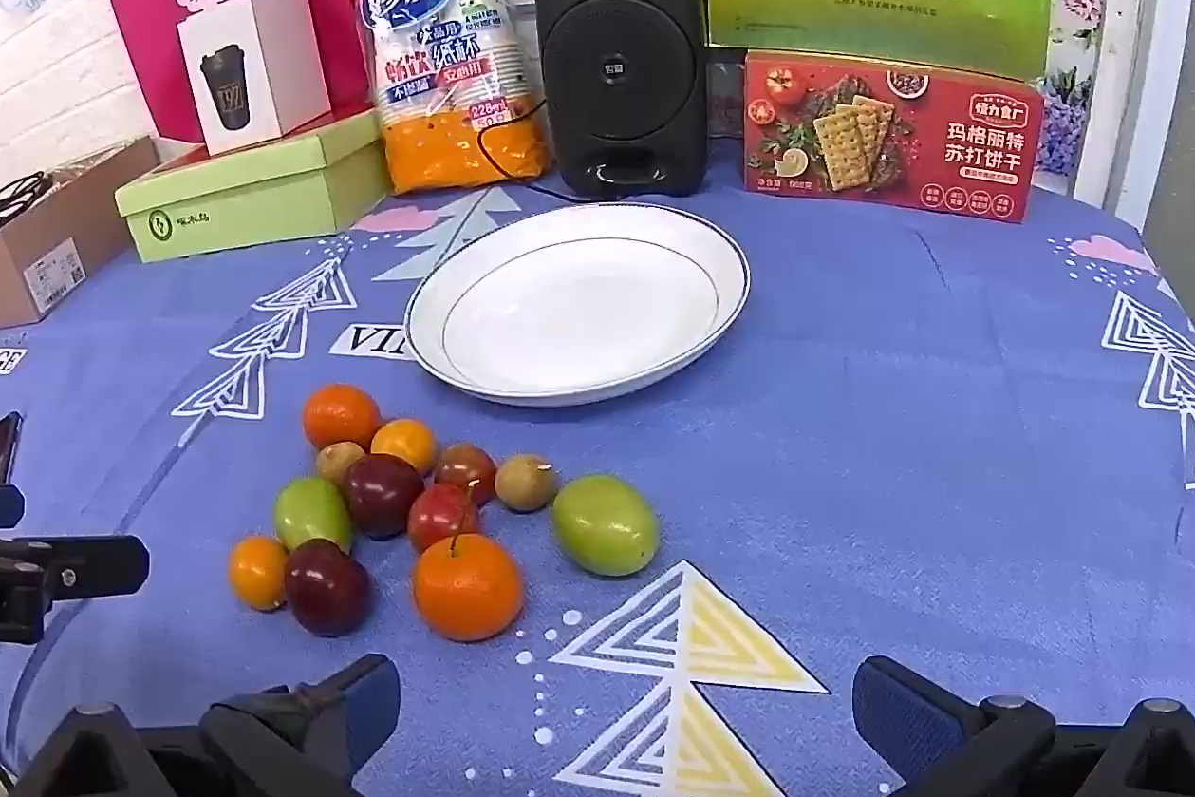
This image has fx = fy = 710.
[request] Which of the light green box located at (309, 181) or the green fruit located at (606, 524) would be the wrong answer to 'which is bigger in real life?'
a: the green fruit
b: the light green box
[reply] a
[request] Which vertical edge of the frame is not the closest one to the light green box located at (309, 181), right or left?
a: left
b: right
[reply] b
